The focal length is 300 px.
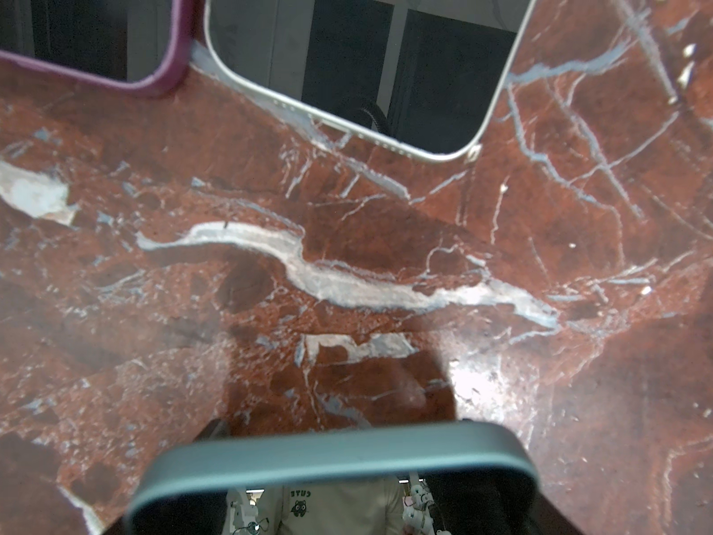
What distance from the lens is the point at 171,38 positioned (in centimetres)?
6.7

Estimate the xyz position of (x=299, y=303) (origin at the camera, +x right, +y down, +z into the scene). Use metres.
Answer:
(-0.017, 0.010, 0.089)

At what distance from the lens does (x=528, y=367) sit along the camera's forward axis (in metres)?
0.099

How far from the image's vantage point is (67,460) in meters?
0.094

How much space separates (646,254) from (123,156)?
153 mm

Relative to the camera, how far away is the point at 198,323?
88 mm

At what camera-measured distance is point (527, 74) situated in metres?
0.081

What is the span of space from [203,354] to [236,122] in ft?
0.210

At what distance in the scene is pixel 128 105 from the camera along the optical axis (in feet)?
0.249

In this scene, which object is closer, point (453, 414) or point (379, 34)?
point (379, 34)

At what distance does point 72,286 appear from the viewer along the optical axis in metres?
0.084

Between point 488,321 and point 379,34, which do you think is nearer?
point 379,34

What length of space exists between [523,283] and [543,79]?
5.3cm

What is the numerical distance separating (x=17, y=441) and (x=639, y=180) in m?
0.204

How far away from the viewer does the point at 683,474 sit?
0.111 meters

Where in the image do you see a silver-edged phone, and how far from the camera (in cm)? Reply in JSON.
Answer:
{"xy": [380, 55], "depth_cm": 7.2}

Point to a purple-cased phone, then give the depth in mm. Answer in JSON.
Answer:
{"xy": [79, 37], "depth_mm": 67}

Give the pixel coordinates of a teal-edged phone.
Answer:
(334, 455)

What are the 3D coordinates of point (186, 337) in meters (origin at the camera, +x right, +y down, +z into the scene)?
(-0.052, 0.020, 0.089)
